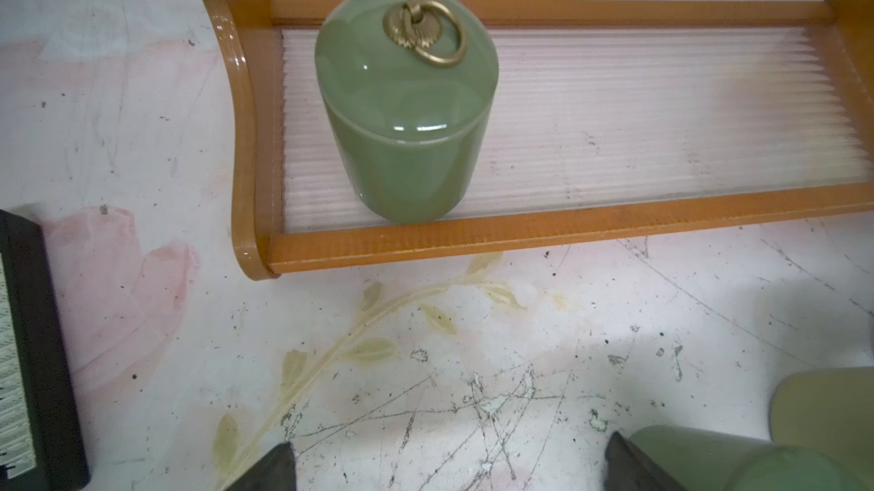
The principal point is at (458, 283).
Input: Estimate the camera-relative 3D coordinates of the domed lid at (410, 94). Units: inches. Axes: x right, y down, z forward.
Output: -0.6, -2.5, 4.7
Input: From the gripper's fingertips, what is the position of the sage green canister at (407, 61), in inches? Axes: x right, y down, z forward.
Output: -0.7, -4.9, 0.9
